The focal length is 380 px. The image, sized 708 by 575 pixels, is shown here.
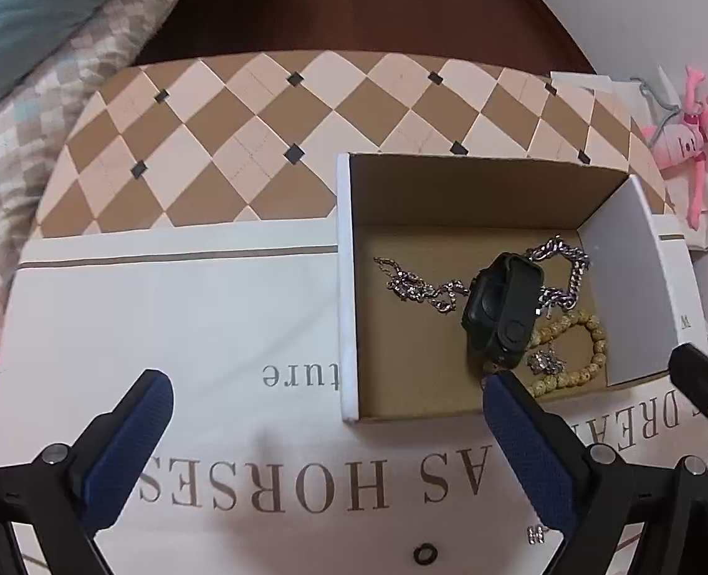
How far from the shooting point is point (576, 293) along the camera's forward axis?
0.227 m

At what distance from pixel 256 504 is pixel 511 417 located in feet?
0.497

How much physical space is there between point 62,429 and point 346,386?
0.197 meters

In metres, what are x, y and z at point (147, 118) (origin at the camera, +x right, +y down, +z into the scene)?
(-0.174, -0.142, 0.267)

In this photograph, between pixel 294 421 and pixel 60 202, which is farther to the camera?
pixel 60 202

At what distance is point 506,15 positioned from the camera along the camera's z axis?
3.609 feet

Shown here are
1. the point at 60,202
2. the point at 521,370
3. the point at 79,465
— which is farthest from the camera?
the point at 60,202

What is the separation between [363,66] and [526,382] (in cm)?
27.9

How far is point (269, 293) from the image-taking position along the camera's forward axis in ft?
0.728

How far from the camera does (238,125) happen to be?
0.265 m

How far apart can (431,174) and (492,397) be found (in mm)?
119

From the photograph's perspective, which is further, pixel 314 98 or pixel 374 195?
pixel 314 98

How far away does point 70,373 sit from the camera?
195 mm

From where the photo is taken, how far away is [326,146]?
0.260 m

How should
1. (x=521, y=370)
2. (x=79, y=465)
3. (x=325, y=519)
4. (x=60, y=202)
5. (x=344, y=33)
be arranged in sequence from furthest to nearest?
(x=344, y=33)
(x=60, y=202)
(x=521, y=370)
(x=325, y=519)
(x=79, y=465)

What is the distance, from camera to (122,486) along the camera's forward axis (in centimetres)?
7.1

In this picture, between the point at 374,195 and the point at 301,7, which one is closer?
the point at 374,195

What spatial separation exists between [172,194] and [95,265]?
0.075 metres

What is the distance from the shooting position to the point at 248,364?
20.7 cm

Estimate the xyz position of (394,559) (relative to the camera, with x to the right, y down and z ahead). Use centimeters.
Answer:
(2.5, 15.1, 17.3)

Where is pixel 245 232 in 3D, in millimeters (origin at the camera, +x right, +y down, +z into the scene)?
(-69, -35, 234)

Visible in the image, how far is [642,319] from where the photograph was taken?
179 mm

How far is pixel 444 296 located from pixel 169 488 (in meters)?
0.197
